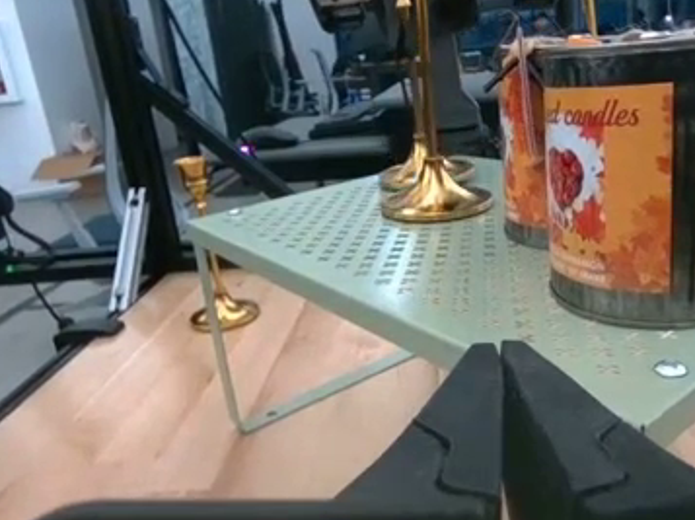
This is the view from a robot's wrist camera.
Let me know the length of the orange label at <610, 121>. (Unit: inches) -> close to 2.3 inches
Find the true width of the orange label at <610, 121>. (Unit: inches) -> Roughly 1.5 inches.
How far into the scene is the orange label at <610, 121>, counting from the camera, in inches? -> Somewhere near 6.7 inches.
